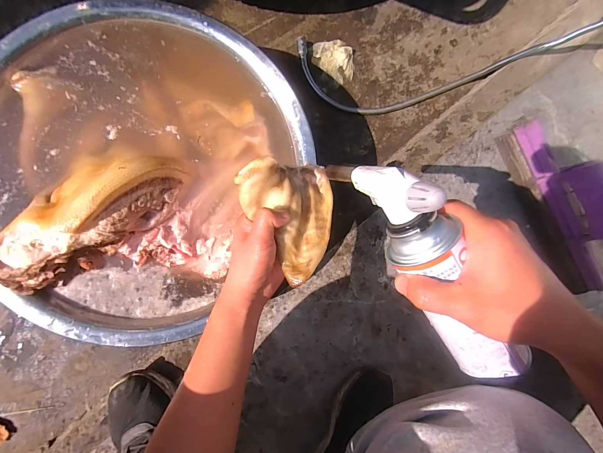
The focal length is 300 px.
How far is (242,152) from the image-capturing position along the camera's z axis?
0.520m

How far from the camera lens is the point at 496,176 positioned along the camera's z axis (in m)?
0.669

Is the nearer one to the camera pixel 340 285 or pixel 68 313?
pixel 68 313

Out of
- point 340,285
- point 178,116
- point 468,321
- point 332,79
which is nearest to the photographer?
point 468,321

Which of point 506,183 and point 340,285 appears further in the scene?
point 506,183

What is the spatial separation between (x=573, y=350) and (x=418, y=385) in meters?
0.487

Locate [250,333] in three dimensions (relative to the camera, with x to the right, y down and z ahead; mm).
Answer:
(-56, 117, 331)

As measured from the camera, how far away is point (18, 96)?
0.441m

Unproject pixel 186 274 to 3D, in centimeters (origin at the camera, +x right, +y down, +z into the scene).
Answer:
(-18.5, 7.6, 48.1)

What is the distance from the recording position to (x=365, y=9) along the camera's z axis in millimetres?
691

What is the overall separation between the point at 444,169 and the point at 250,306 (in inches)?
20.59

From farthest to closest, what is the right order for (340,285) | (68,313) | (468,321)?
(340,285), (68,313), (468,321)

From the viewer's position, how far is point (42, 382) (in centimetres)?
55.2

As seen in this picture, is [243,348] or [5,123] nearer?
[243,348]

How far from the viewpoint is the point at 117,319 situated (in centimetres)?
45.0

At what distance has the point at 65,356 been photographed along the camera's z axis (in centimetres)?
56.0

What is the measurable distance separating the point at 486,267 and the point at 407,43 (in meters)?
0.673

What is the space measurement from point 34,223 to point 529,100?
956 millimetres

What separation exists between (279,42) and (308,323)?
594mm

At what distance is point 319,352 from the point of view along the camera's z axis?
23.39 inches

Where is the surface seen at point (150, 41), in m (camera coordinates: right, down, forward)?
(-0.235, -0.287, 0.467)

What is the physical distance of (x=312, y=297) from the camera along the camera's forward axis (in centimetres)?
59.1
